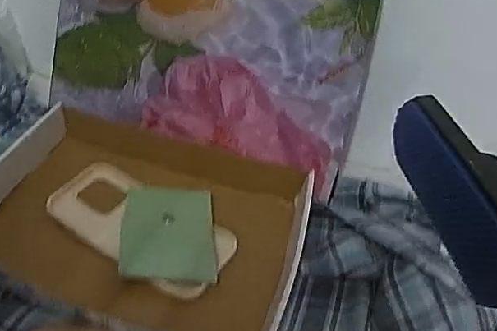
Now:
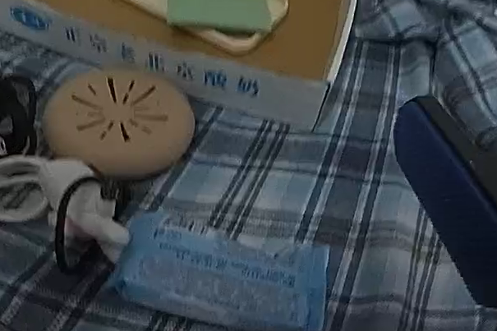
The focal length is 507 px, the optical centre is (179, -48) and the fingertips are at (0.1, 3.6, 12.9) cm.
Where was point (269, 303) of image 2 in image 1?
out of view
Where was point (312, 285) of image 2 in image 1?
out of view
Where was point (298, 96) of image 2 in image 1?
out of view
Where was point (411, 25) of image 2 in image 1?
[356, 266]
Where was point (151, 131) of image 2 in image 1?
out of view
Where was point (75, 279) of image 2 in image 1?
out of view
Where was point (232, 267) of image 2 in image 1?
out of view
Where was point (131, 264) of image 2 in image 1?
out of view
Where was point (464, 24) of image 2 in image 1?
[406, 270]
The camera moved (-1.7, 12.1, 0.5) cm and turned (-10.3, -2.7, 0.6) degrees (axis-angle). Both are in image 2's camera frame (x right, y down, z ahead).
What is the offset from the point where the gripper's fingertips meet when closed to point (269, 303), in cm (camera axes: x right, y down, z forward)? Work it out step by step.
Match in image 1: out of view, so can't triangulate
Depth by eye ≈ 15.3 cm
Right of the camera ≈ 3.4 cm
Down from the camera ≈ 13.1 cm
From the fingertips = (right, down, depth) − fingertips = (3.4, 13.1, 15.3) − (0.1, 3.6, 12.9) = (3.3, 9.5, 2.4) cm
Between the fingers? no
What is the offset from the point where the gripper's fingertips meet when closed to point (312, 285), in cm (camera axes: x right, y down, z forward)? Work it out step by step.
Match in image 1: out of view, so can't triangulate
Depth by eye ≈ 15.9 cm
Right of the camera ≈ 5.1 cm
Down from the camera ≈ 12.8 cm
From the fingertips = (right, down, depth) − fingertips = (5.1, 12.8, 15.9) − (0.1, 3.6, 12.9) = (5.0, 9.2, 3.0) cm
Between the fingers? no
